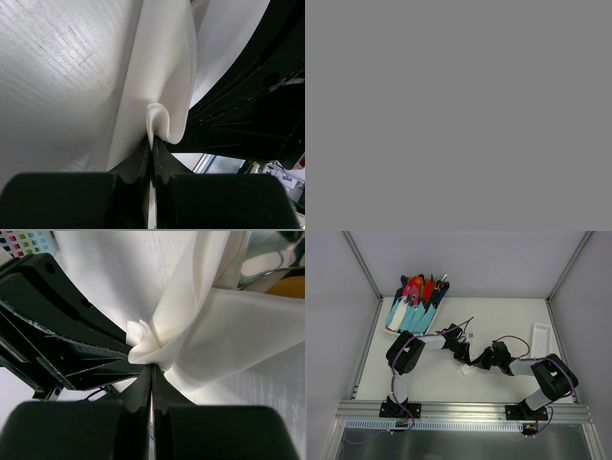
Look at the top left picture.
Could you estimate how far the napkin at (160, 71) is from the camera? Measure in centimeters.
The camera is 13.0 cm from the napkin at (160, 71).
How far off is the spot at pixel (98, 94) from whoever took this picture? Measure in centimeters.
It's about 11.5 cm away.
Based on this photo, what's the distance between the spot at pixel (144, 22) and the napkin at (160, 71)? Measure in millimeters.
Roughly 33 mm in a straight line.
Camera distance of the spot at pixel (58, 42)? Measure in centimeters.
Somewhere near 8.8 cm.
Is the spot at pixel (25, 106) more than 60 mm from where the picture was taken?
yes
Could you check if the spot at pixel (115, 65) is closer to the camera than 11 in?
yes
